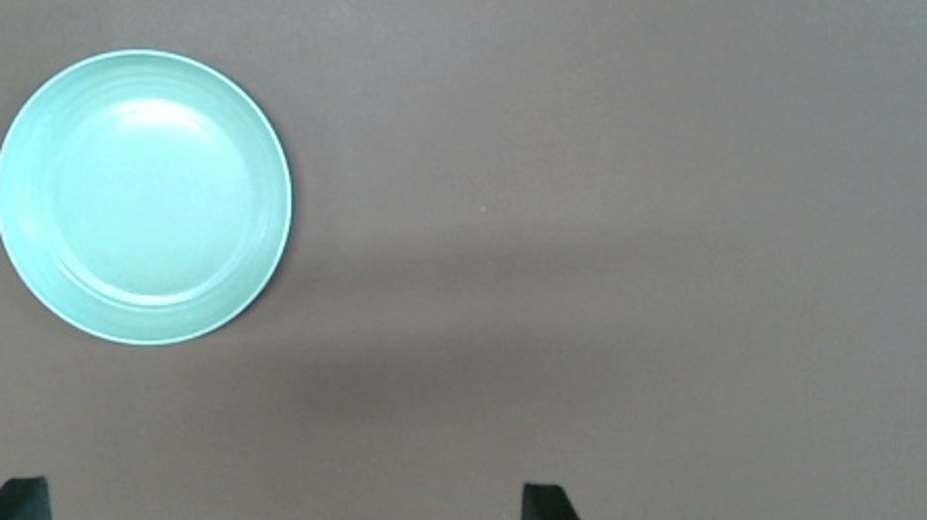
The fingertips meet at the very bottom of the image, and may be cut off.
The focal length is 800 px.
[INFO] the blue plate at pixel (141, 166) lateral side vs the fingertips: left
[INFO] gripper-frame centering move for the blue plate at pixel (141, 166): left 0.127 meters, up 0.044 meters
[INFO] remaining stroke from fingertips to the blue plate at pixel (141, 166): 0.397 meters
